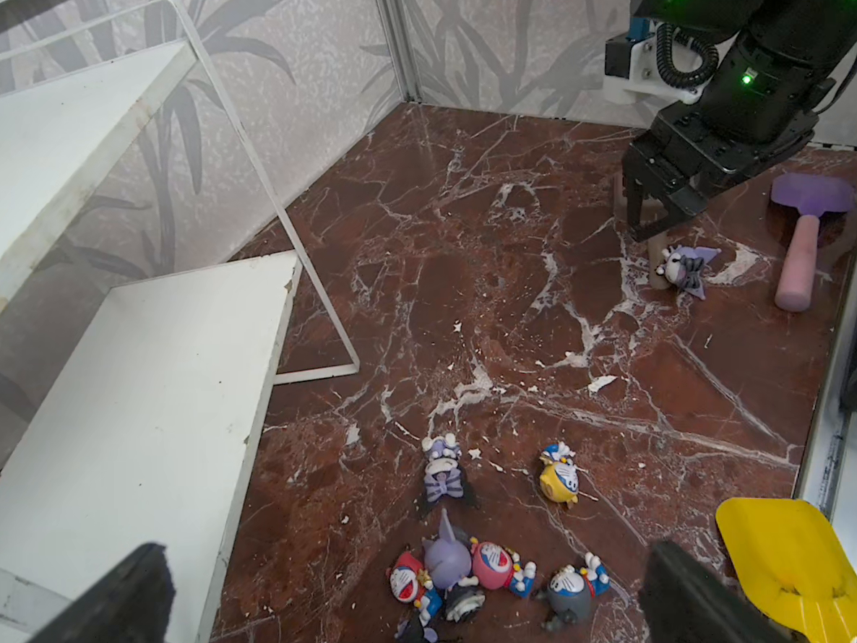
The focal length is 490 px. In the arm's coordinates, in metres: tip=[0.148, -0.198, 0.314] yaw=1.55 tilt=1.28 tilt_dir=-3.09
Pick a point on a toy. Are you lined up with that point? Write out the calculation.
Toy: pixel (560, 468)
Spot straight below the gripper: below the image
Error right in the image ~ 0.060 m
Error up in the image ~ 0.153 m
Image right, in the arm's axes = (cos(yaw), sin(yaw)) = (cos(1.55), sin(1.55)) = (0.021, 1.000)
Image up, in the arm's axes = (-sin(yaw), cos(yaw)) = (-1.000, 0.021)
Move = error right * image right + error up * image up = 0.060 * (0.021, 1.000) + 0.153 * (-1.000, 0.021) = (-0.152, 0.063) m
Target = tip + move = (0.148, -0.198) + (-0.152, 0.063) = (-0.004, -0.135) m
Distance to move = sqrt((-0.152)**2 + 0.063**2) = 0.165 m
Lined up (within 0.02 m)? 0.165 >= 0.02, so no
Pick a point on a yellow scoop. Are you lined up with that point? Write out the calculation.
Yellow scoop: pixel (795, 574)
Spot straight below the gripper: below the image
Error right in the image ~ 0.185 m
Error up in the image ~ 0.070 m
Image right, in the arm's axes = (cos(yaw), sin(yaw)) = (cos(1.55), sin(1.55)) = (0.021, 1.000)
Image up, in the arm's axes = (-sin(yaw), cos(yaw)) = (-1.000, 0.021)
Move = error right * image right + error up * image up = 0.185 * (0.021, 1.000) + 0.070 * (-1.000, 0.021) = (-0.066, 0.186) m
Target = tip + move = (0.148, -0.198) + (-0.066, 0.186) = (0.082, -0.012) m
Distance to move = sqrt((-0.066)**2 + 0.186**2) = 0.197 m
Lined up (within 0.02 m)? 0.197 >= 0.02, so no
